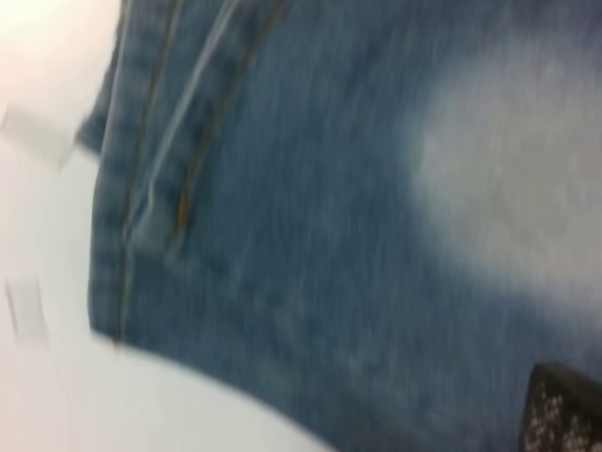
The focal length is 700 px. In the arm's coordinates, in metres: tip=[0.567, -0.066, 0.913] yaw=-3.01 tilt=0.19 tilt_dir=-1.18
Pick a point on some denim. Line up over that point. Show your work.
Denim: at (348, 199)
Where the gripper would land: (259, 235)
Offset right in the image: about 0.035 m
Offset up in the image: about 0.015 m
Image right, in the arm's axes = (cos(yaw), sin(yaw)) = (cos(-3.01), sin(-3.01)) = (-0.991, -0.131)
Image up, in the arm's axes = (-sin(yaw), cos(yaw)) = (0.131, -0.991)
Move = offset right * image right + offset up * image up = 0.035 * (-0.991, -0.131) + 0.015 * (0.131, -0.991) = (-0.033, -0.019) m
Goal = tip + move = (0.567, -0.066) + (-0.033, -0.019) = (0.534, -0.085) m
Distance to move = sqrt((-0.033)^2 + (-0.019)^2) = 0.038 m
Already lined up (within 0.02 m)? 0.038 >= 0.02, so no
